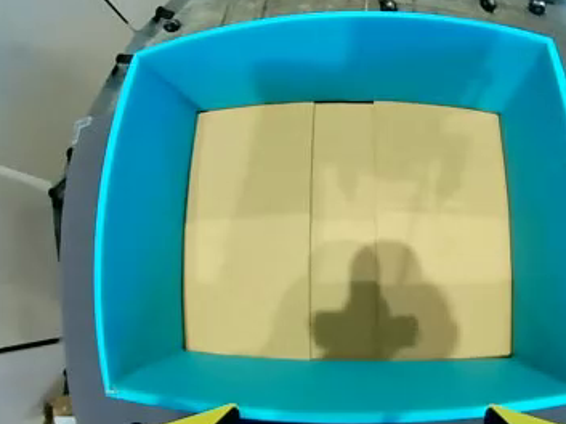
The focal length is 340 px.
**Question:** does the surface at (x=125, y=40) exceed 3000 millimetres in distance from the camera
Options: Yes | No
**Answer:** No

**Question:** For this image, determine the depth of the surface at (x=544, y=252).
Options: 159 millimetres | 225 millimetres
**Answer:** 225 millimetres

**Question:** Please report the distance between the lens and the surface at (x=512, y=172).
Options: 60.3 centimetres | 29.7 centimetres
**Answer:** 29.7 centimetres

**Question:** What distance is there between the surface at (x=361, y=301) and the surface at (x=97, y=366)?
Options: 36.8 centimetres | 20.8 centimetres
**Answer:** 36.8 centimetres

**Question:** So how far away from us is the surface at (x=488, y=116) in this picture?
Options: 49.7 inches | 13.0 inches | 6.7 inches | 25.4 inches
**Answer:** 13.0 inches

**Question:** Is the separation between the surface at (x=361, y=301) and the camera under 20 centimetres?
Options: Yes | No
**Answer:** No

